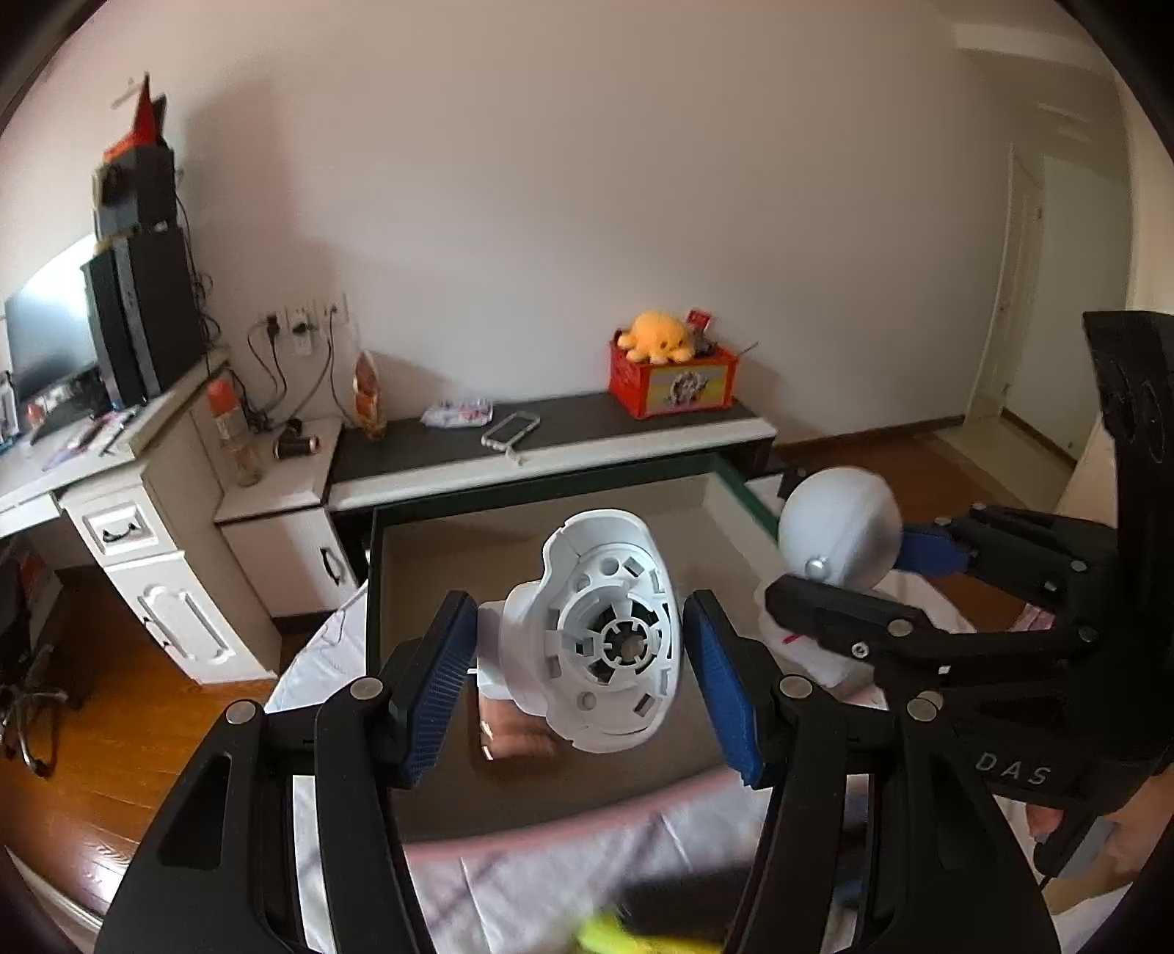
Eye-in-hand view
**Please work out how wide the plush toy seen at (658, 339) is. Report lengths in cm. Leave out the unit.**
19.1

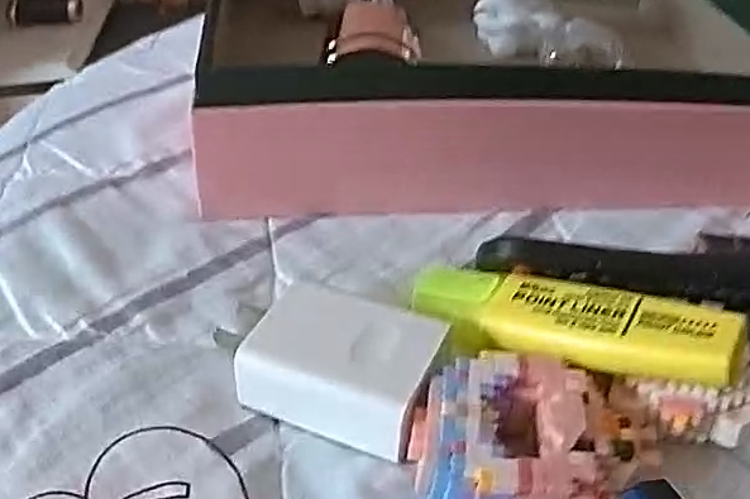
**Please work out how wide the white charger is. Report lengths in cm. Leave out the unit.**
4.9

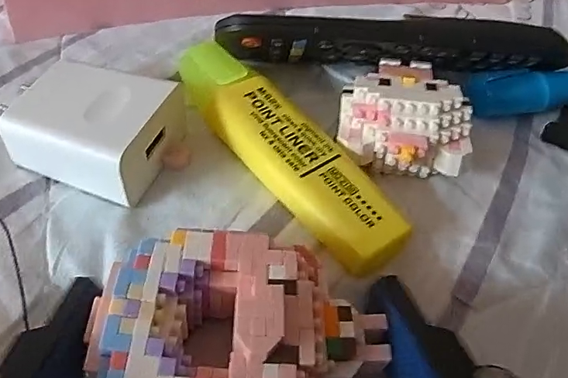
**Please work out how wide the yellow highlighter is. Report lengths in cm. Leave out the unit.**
2.4

